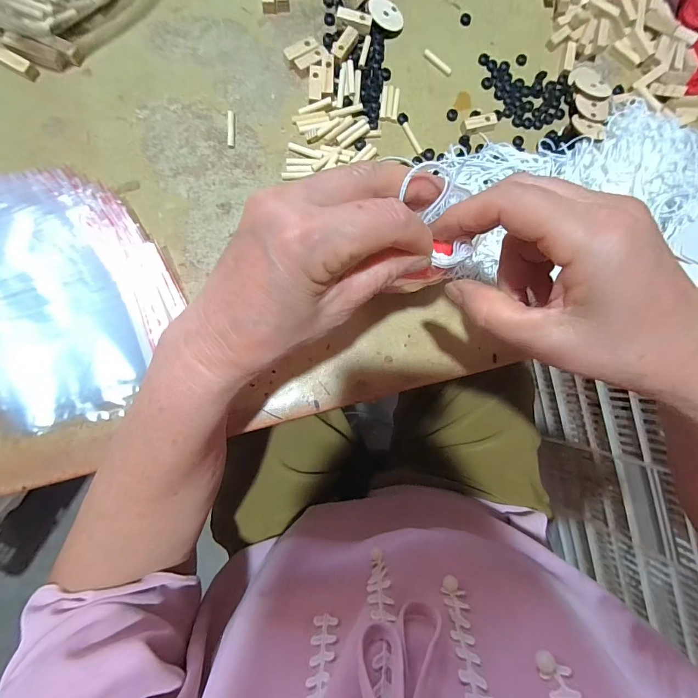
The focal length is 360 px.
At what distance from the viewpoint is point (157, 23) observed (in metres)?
0.303

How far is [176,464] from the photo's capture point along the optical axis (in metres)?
0.205

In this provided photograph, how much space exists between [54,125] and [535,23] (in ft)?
1.436

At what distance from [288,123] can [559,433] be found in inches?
26.23

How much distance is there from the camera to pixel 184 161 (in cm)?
29.6

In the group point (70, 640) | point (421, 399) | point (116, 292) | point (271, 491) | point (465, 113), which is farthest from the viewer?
point (421, 399)

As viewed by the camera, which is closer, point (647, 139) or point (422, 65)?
point (647, 139)

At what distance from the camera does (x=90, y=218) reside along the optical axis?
26.9 centimetres

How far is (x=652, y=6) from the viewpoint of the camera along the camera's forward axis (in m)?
0.339

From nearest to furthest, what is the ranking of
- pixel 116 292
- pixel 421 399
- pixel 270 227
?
1. pixel 270 227
2. pixel 116 292
3. pixel 421 399

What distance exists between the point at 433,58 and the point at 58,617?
50.8 cm

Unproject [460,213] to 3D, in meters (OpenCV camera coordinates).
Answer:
(0.054, -0.066, 0.175)

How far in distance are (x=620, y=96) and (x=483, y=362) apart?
28.7cm

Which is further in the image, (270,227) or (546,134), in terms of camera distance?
(546,134)

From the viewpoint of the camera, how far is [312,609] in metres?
0.243

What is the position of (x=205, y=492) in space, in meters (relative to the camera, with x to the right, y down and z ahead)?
(-0.097, 0.097, 0.245)

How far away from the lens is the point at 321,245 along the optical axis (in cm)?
14.7

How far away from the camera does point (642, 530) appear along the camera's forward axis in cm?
52.4

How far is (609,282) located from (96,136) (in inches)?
14.40

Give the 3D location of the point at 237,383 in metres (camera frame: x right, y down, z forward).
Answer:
(-0.057, 0.018, 0.185)

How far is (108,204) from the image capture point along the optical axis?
27.1 cm

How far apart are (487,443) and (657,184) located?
0.293 m

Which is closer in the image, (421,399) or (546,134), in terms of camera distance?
(546,134)
